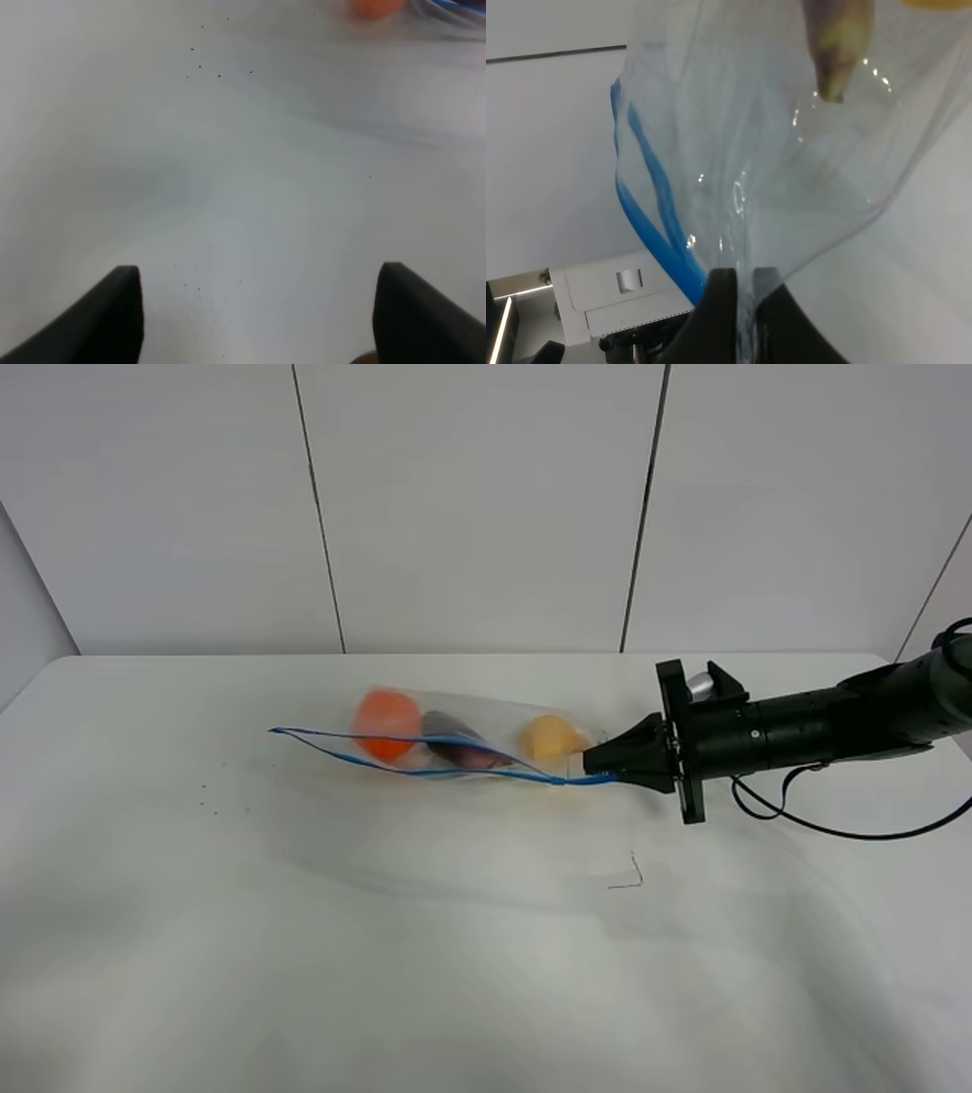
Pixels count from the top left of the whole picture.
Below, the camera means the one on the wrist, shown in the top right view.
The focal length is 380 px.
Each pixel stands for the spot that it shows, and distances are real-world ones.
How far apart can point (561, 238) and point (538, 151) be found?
0.125 m

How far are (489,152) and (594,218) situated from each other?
0.152m

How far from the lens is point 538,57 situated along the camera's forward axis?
45.6 cm

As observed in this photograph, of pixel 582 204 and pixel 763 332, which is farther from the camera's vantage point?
pixel 582 204

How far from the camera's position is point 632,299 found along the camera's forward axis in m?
0.614

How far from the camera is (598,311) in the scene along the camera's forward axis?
1.972ft

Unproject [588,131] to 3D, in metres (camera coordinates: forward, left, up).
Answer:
(0.495, 0.182, 0.048)

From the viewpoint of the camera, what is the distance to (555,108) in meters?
0.476

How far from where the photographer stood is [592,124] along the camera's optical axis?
0.494 metres

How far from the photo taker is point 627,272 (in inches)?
23.51

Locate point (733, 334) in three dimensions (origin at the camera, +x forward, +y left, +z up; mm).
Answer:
(83, -1, -36)

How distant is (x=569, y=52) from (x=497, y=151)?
152 mm

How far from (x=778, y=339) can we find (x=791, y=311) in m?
0.011

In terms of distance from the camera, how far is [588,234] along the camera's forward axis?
0.537 m

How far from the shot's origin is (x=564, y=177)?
50.5 cm

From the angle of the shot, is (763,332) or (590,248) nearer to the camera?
(763,332)
